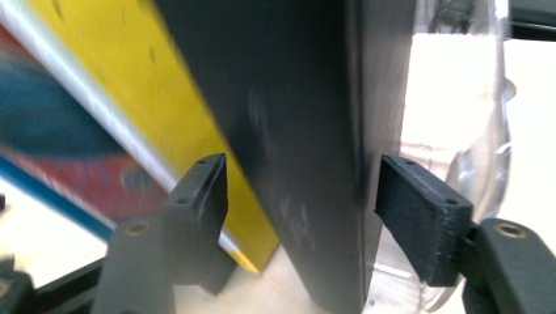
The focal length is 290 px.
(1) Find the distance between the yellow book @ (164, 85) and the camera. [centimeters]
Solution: About 12.6 centimeters
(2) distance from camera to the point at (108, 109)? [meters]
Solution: About 0.114 meters
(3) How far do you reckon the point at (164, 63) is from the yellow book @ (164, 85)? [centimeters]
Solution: About 1.0 centimeters
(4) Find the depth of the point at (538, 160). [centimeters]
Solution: About 22.5 centimeters
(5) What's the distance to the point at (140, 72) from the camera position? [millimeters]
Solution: About 117 millimeters
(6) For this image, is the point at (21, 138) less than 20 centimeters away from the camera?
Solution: Yes
